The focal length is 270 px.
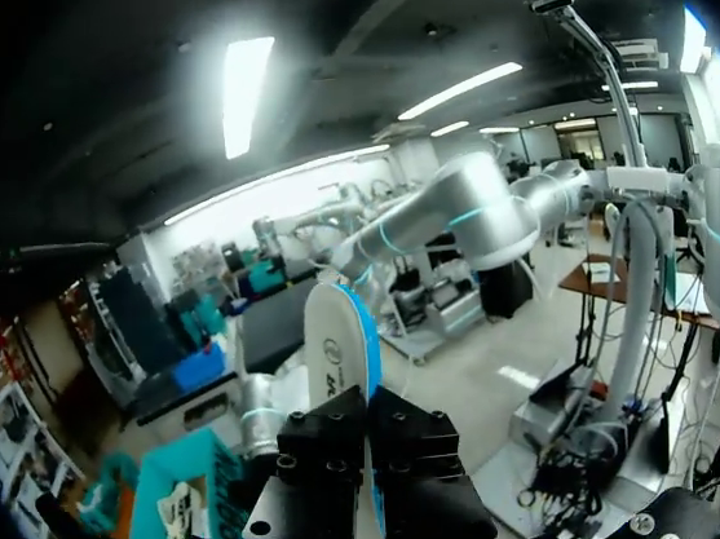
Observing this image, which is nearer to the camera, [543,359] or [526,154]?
[543,359]

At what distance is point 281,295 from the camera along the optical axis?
2.242 meters

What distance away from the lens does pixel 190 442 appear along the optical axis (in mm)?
538

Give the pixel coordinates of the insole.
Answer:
[338, 343]

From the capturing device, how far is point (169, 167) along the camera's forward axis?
3.513 meters

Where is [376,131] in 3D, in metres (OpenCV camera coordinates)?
(0.314, -2.835, 5.065)

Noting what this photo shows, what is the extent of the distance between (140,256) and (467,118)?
7.081m

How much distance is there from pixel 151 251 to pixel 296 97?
13.897ft

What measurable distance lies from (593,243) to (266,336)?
402.6 cm

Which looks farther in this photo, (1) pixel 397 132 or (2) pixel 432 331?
(1) pixel 397 132

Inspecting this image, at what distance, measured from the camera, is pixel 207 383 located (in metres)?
1.190

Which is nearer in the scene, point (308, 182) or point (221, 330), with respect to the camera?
point (221, 330)

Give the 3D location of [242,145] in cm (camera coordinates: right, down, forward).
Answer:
(-140.2, -150.4, 280.9)

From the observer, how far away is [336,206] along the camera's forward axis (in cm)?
138.6

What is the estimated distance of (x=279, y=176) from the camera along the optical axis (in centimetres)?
506.7

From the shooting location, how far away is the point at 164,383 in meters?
1.202

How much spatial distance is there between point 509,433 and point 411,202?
1.139m

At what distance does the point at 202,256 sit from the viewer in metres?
4.949
